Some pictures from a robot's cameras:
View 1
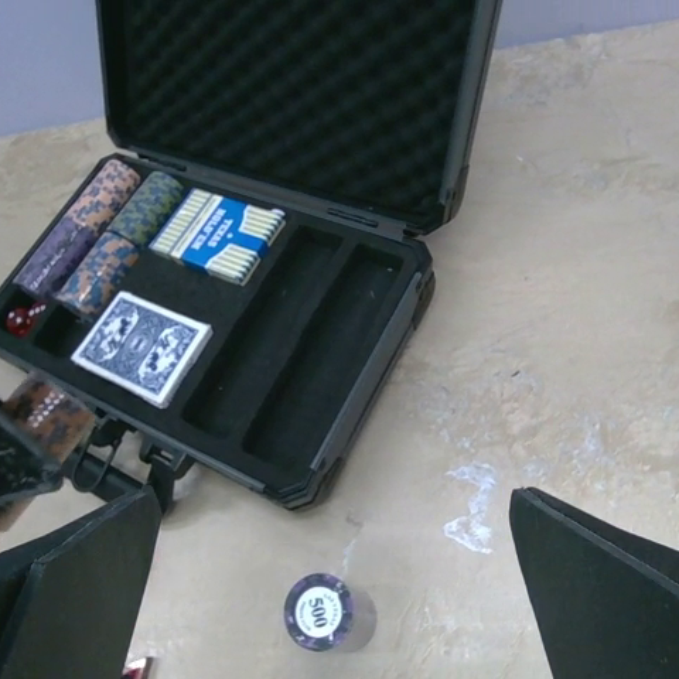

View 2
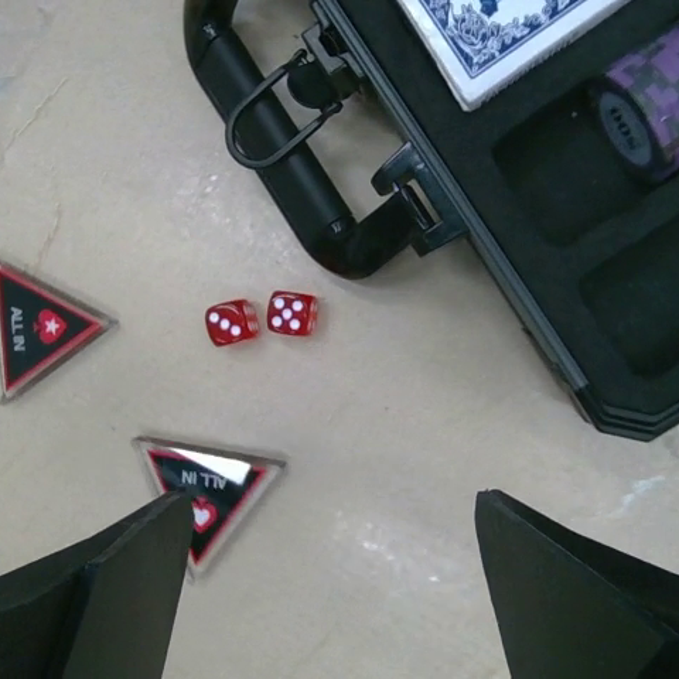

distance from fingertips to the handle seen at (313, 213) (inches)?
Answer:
5.2
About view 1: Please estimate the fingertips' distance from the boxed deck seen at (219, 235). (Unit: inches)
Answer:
14.5
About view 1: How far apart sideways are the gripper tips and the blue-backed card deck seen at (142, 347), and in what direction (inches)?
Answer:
left by 5.6
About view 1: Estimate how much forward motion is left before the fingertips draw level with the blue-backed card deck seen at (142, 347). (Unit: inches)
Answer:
9.9
